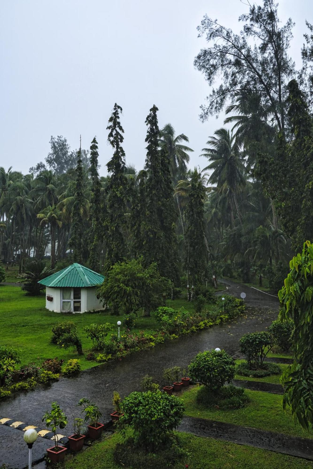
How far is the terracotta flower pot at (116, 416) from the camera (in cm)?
860.9
